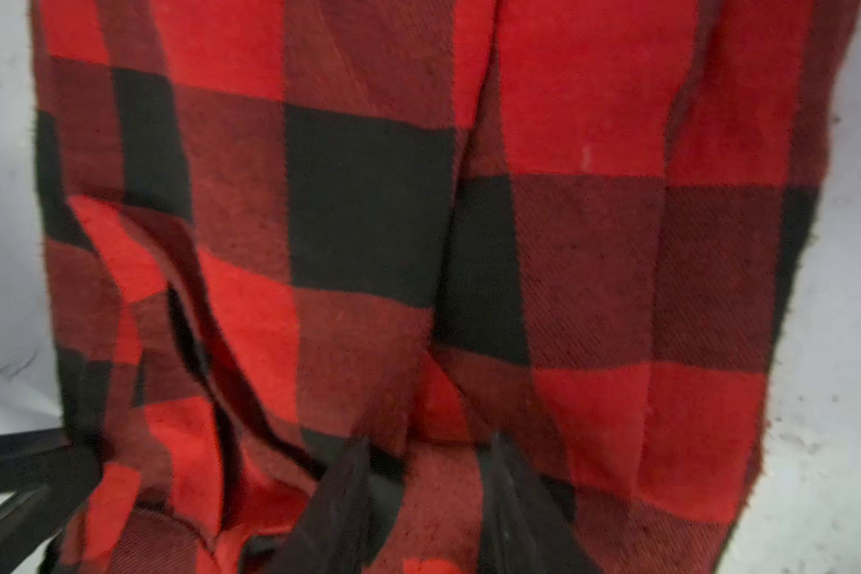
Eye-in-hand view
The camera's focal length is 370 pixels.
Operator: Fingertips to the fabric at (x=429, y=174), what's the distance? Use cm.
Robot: approx. 6.7 cm
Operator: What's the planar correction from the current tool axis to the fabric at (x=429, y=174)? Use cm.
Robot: right 0.2 cm; up 6.5 cm
